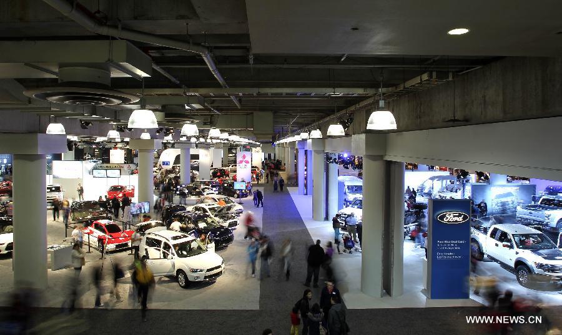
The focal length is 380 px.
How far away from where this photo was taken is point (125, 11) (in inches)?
194

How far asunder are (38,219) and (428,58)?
39.1ft

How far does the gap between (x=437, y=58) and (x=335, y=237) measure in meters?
10.4

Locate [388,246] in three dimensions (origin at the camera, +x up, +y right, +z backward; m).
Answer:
(-2.41, 3.25, -11.67)

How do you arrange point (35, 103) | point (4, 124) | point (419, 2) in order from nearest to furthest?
point (419, 2) → point (35, 103) → point (4, 124)

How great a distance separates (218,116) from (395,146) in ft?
42.0

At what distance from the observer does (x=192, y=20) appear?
496 cm

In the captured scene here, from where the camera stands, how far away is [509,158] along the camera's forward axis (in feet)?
19.0

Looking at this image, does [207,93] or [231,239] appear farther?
[231,239]

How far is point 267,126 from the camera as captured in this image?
18562 mm

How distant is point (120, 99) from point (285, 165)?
5935cm

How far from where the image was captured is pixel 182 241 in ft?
42.3

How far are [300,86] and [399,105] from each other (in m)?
3.12

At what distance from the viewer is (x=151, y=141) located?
82.3 ft

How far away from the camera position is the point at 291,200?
29969mm

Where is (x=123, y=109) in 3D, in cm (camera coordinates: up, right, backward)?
(246, -667, -1633)

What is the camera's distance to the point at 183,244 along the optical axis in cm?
1274

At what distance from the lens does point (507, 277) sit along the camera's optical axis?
12406 mm

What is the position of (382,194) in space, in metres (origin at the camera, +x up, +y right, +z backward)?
(-0.80, 2.94, -11.13)

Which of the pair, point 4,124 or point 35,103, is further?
point 4,124

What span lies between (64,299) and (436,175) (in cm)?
2339

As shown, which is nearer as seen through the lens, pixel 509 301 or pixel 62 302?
pixel 509 301

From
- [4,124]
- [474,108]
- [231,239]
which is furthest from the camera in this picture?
[231,239]
